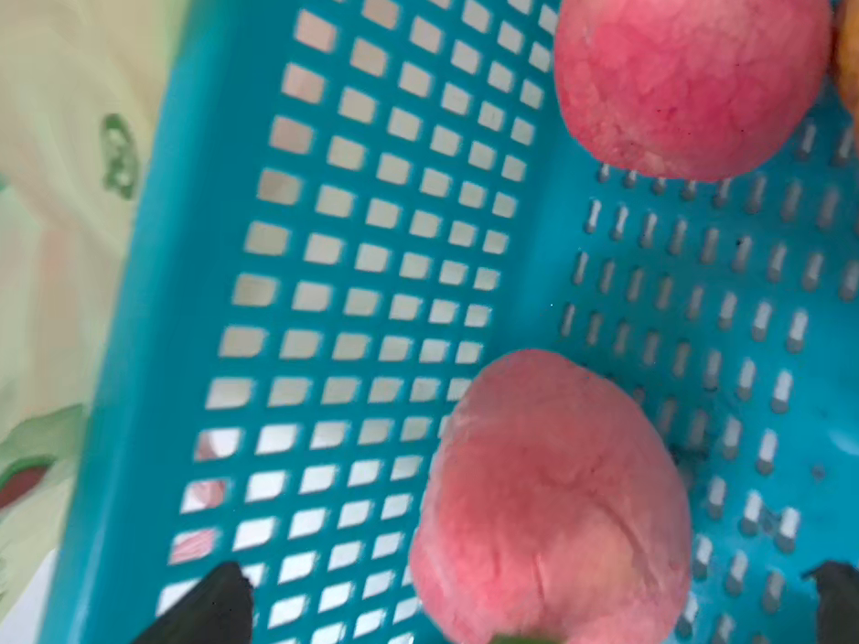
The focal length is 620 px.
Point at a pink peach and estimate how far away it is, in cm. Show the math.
Location: (550, 512)
Endpoints: (429, 479), (689, 554)
Apparent size = sqrt((689 - 429)^2 + (554 - 479)^2) = 271 px
Actual size: about 5.8 cm
Distance from the camera = focal length * actual size / apparent size = 620 * 5.8 / 271 = 13.3 cm
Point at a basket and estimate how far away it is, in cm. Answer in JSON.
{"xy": [399, 178], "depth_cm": 15.4}
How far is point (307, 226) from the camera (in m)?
0.138
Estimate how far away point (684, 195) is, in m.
0.179
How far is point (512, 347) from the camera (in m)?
0.196
